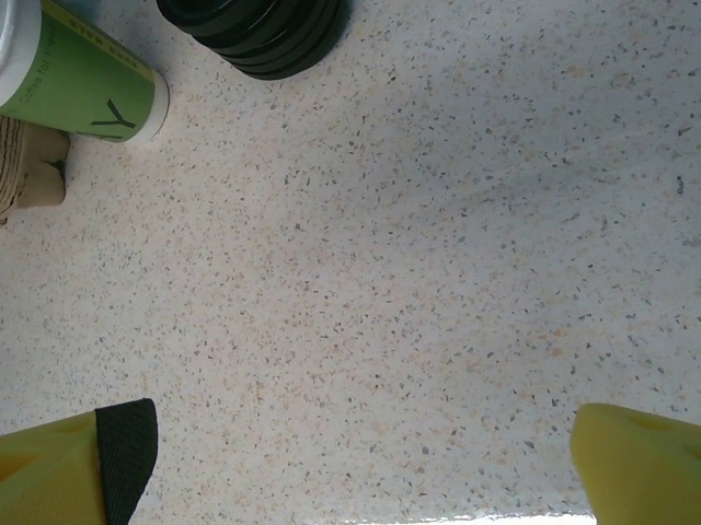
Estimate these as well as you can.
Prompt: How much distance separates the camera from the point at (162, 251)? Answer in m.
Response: Approx. 0.308 m

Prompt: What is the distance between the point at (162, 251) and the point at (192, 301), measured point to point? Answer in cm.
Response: Approx. 4.7 cm

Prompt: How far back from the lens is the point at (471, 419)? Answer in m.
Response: Approx. 0.209 m

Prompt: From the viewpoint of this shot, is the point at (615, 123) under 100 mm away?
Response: No

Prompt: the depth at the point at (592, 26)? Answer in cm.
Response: Approx. 20.4 cm

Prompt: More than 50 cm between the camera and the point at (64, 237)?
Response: No

